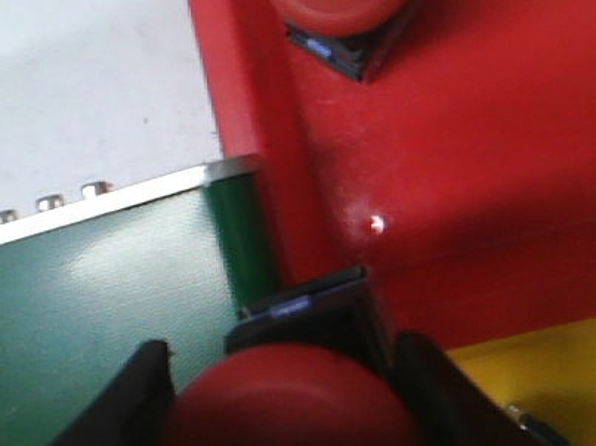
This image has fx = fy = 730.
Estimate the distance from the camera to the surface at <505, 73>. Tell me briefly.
Roughly 0.239m from the viewpoint.
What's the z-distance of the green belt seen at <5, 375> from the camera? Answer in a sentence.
Its depth is about 0.194m.
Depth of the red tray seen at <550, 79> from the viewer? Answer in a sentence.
It's roughly 0.237m from the lens.
